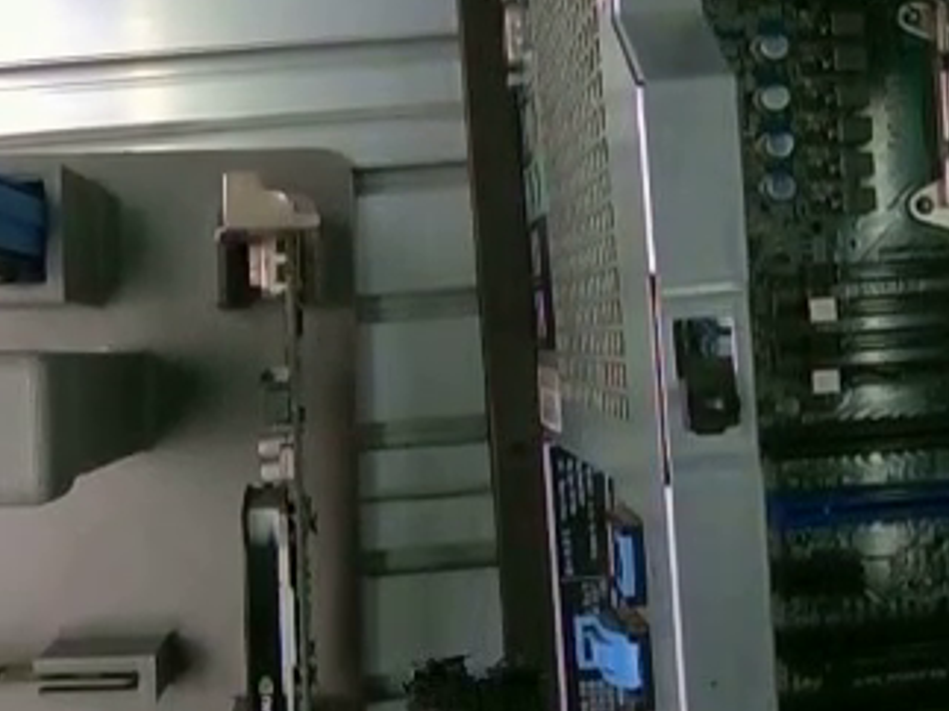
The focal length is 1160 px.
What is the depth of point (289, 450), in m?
0.281
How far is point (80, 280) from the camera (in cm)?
32.8
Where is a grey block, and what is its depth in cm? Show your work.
Pixel: (7, 427)
Edges: (29, 354), (29, 503)
Size in pixels = 503 - 354 = 149 px
Actual size ≈ 2.8 cm
Depth = focal length · actual size / size in pixels = 1160 · 2.8 / 149 = 21.8 cm
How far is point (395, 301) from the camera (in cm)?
36.2
